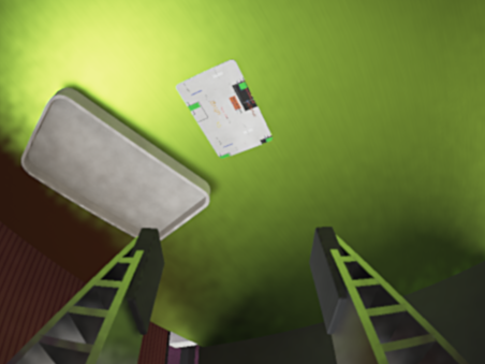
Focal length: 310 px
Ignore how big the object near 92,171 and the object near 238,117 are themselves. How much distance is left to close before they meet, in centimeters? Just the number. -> 3.3
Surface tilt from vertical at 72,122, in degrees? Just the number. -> 90
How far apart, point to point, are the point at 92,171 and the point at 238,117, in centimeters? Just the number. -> 16.3
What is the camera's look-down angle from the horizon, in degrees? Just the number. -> 48
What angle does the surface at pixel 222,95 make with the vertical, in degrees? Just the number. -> 90
